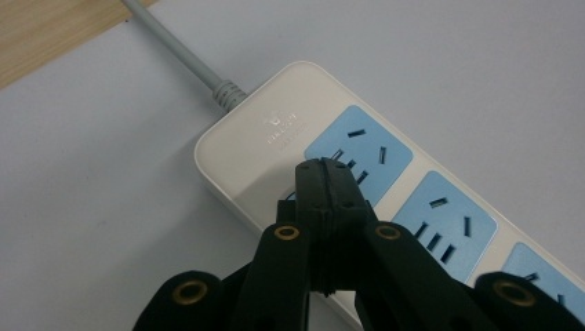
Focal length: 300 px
Q: Estimate the distance from the camera to the spot at pixel (21, 64).
A: around 16.7 centimeters
Q: the strip @ (276, 124) further than 5 centimeters from cam
A: yes
Q: For this photo, is the spot at pixel (417, 272) or the spot at pixel (130, 272) closer to the camera?
A: the spot at pixel (417, 272)
Q: Compute the depth of the spot at pixel (367, 148) in camera coordinates.
A: around 12.1 centimeters
Q: What's the depth to the spot at pixel (264, 95)?
A: around 12.4 centimeters
Q: From where this photo was taken, how far away is the spot at pixel (462, 152)?
A: around 16.0 centimeters
Q: How far is the spot at pixel (580, 214) from me, looking through this camera?
A: around 15.7 centimeters
